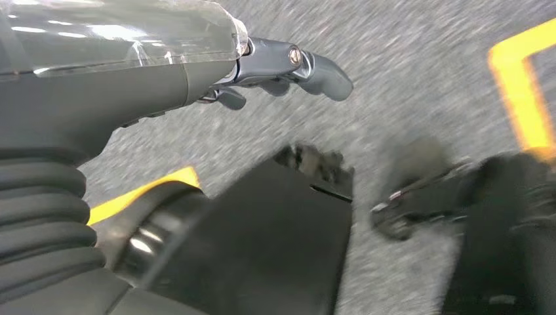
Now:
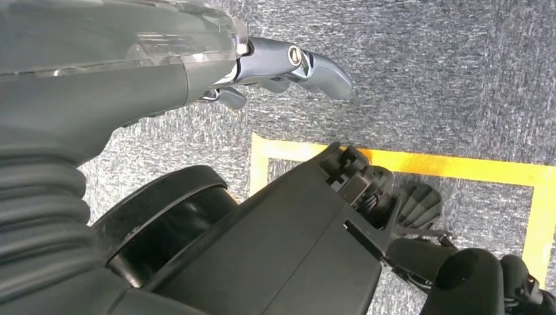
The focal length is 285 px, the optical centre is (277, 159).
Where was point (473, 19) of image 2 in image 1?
out of view
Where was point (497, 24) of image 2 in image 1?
out of view
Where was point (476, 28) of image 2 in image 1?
out of view
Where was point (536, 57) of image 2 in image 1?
out of view
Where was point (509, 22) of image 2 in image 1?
out of view
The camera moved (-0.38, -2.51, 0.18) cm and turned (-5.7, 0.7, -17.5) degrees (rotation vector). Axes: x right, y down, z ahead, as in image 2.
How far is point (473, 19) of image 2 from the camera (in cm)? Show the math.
Match in image 1: out of view, so can't triangulate
Estimated depth ≈ 23.5 cm
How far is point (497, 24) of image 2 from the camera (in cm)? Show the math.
Match in image 1: out of view, so can't triangulate
Estimated depth ≈ 23.0 cm
